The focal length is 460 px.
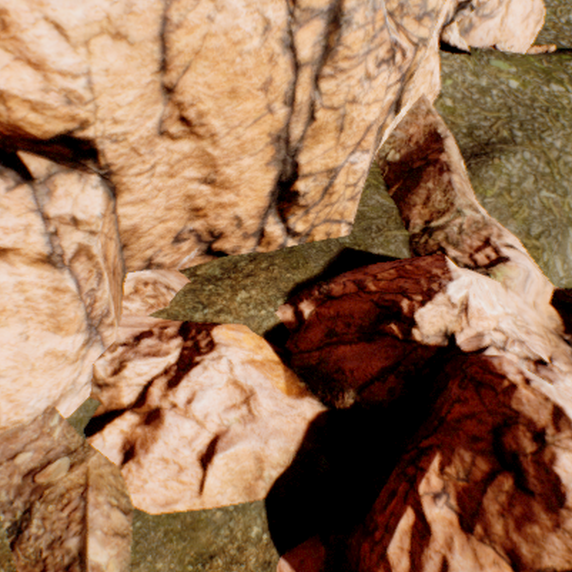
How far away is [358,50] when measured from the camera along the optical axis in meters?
13.1

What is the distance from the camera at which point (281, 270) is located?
18842mm

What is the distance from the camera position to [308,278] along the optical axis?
18798 mm

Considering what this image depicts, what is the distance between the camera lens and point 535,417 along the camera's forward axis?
11.4 m

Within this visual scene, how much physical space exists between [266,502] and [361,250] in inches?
449

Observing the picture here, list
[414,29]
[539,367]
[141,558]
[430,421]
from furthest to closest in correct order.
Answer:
[539,367]
[414,29]
[430,421]
[141,558]

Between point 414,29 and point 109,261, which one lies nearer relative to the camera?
point 109,261

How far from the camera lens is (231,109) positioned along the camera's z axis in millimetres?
12613

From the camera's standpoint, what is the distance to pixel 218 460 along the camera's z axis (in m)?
13.2

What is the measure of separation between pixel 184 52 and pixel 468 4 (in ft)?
83.4

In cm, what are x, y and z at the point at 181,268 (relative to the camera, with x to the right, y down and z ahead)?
(-395, -71, 1790)

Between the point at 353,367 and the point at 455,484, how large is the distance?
15.0 feet

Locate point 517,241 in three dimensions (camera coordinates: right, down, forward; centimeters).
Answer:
(1171, -226, 2221)

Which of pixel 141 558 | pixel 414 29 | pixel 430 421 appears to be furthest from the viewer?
pixel 414 29

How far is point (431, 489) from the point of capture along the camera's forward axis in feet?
39.0

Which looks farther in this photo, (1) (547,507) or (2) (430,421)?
(2) (430,421)

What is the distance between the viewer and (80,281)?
40.6 feet

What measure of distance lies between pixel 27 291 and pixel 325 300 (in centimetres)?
969

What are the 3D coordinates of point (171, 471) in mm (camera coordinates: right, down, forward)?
(-3021, 4954, 12824)

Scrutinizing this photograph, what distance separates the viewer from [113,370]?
13657 mm

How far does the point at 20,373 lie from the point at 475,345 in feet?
45.4

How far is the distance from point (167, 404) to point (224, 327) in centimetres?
348
